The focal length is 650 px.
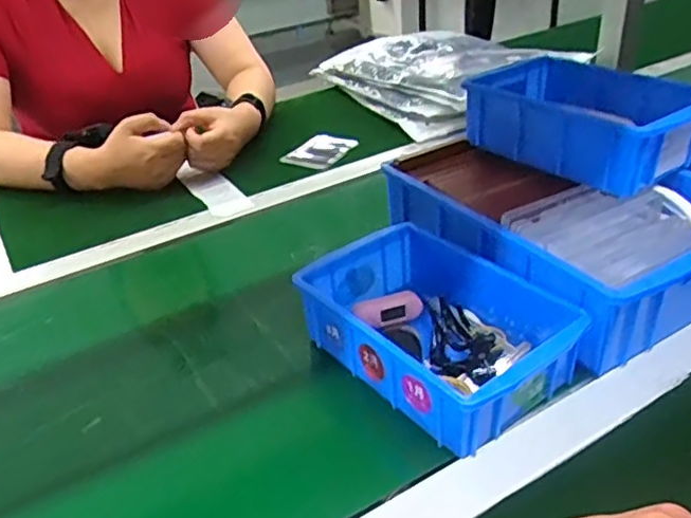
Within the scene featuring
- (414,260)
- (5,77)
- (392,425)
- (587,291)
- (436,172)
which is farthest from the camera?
(5,77)

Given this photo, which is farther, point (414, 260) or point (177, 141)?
point (177, 141)

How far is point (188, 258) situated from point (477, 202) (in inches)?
11.94

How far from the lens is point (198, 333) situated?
1.865ft

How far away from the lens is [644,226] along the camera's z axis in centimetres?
54.4

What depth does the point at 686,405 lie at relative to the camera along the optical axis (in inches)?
18.96

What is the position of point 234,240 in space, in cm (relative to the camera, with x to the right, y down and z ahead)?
(-12.0, -2.0, 70.2)

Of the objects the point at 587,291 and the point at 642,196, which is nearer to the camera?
the point at 587,291

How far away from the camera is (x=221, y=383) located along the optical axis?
20.67 inches

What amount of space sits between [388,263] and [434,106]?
38.3 centimetres

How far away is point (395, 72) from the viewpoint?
0.97 metres

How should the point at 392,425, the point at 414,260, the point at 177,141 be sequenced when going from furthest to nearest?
the point at 177,141, the point at 414,260, the point at 392,425

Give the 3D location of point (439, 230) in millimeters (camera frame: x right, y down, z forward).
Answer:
(87, -26, 606)

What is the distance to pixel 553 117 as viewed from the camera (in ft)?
1.85

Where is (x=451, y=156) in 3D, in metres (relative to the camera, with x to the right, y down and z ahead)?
(0.107, -0.103, 0.662)

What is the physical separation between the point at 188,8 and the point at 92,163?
0.39m

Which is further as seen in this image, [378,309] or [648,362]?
[648,362]

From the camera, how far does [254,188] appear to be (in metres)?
0.84

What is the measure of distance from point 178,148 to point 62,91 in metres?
0.28

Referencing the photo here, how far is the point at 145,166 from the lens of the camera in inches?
30.66

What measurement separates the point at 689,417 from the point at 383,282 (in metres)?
0.26

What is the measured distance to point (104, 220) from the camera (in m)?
0.78

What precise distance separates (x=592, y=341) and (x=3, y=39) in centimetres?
84.9
